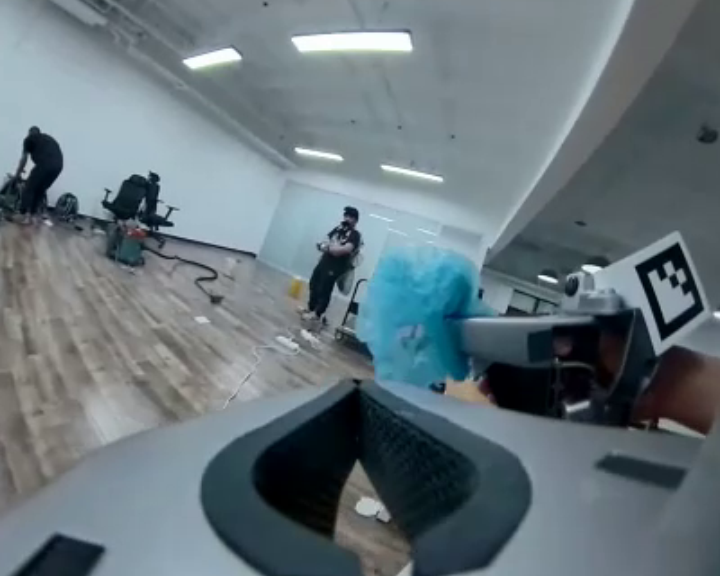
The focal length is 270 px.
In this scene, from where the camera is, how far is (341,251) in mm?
3231

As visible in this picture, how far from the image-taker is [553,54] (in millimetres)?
1876

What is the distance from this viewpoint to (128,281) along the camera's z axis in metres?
2.30

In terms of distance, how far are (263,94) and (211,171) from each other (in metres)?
2.04

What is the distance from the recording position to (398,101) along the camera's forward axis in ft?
12.53

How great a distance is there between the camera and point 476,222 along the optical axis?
5557 millimetres

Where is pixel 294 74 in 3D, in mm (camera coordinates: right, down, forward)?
(-1142, -3675, 3769)

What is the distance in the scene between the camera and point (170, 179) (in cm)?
440.1

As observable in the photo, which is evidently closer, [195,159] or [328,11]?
[328,11]

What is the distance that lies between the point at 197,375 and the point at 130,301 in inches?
45.17

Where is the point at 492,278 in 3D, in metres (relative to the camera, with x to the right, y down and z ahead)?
(3.720, -0.212, 7.279)

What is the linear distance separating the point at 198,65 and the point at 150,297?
10.963ft

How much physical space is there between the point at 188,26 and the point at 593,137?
5.54 meters

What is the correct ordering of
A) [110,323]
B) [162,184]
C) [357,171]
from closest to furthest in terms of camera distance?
[110,323]
[162,184]
[357,171]

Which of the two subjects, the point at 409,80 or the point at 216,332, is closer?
the point at 216,332

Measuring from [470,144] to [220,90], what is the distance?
489.6 cm

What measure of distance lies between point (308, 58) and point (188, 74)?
224.3 cm

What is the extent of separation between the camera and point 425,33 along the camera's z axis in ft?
7.42

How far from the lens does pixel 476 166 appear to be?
505.1 cm

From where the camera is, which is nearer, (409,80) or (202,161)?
(409,80)

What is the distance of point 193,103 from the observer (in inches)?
160.98

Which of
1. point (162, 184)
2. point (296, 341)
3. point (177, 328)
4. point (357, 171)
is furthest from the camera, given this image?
point (357, 171)

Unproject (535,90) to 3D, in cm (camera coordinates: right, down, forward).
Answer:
(223.1, -236.8, 250.9)
